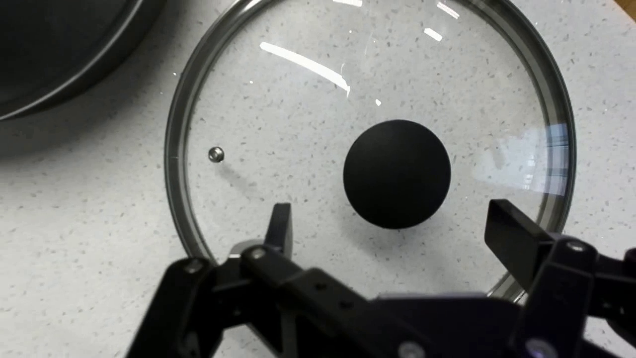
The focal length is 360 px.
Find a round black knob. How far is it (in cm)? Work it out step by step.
Pixel: (397, 174)
Edges: (379, 226), (414, 122)
Size in the image = sqrt((414 - 379)^2 + (226 - 122)^2) = 110 px
Actual size: about 5.8 cm
Depth = focal length * actual size / size in the image = 360 * 5.8 / 110 = 19.0 cm
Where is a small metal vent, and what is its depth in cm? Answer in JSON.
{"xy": [216, 155], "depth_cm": 23.1}
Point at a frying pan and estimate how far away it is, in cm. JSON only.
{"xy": [55, 45], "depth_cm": 23.1}
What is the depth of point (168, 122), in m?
0.242
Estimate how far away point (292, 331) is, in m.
0.094
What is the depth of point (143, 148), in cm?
24.7
